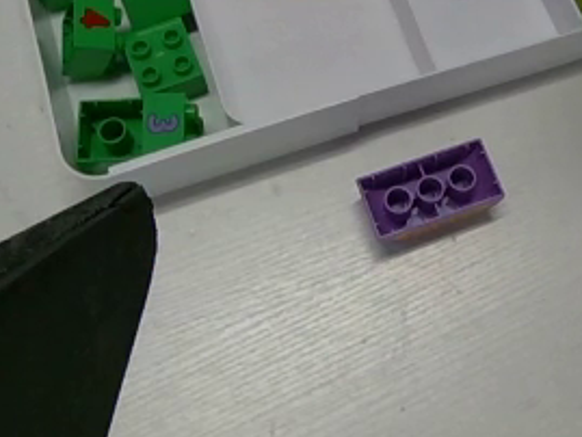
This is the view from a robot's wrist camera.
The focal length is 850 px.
Let me know the depth of pixel column 206, row 65. Report lengths in metres.
roughly 0.441 m

how far apart pixel column 262, row 117 and pixel column 494, row 338
Report lengths in metres.
roughly 0.156 m

I'd like the distance from the camera to pixel column 301, row 412. Report lengths in metres.
roughly 0.392 m

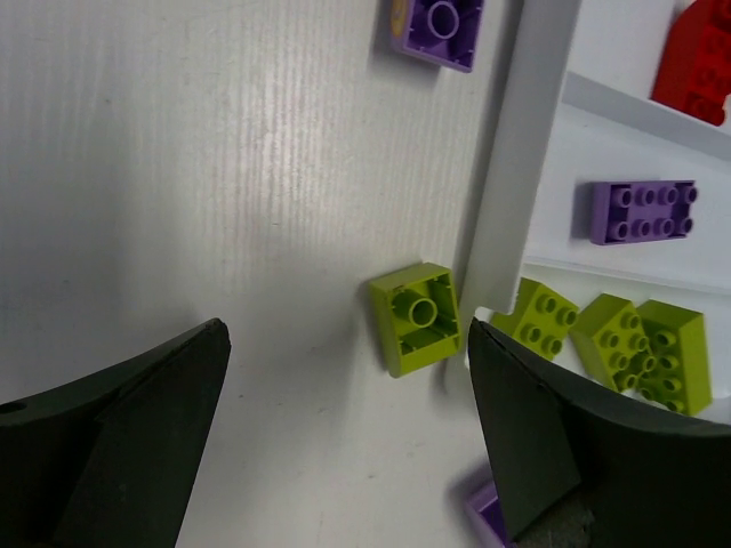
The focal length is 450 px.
Let me know the depth of pixel column 256, row 178. Report lengths in metres.
roughly 0.176 m

how far apart pixel column 238, row 513 and pixel column 305, row 530
Report lengths in metres.
roughly 0.036 m

I'd like the distance from the camera to pixel column 222, row 276. Report lengths in metres.
roughly 0.179 m

